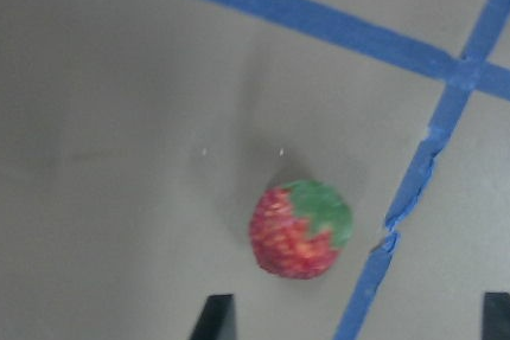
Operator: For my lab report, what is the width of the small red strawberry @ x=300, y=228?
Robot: 1.3 inches
